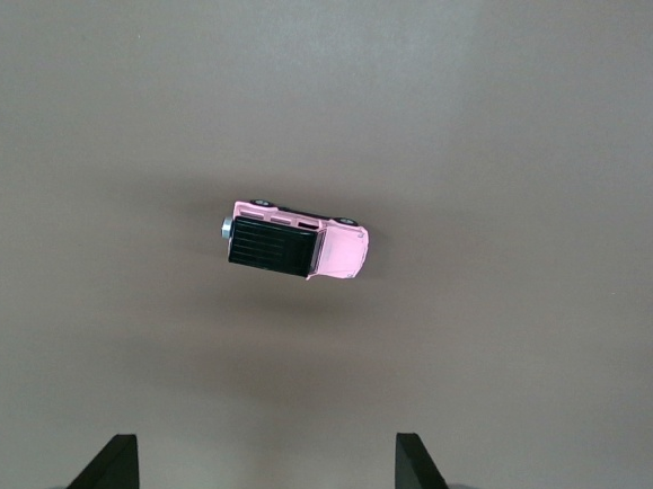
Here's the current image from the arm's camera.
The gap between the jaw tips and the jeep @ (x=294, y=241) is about 225 millimetres.
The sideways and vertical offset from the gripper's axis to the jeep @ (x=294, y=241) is 9 millimetres right and 72 millimetres up.
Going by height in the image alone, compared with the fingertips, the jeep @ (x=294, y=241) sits higher.
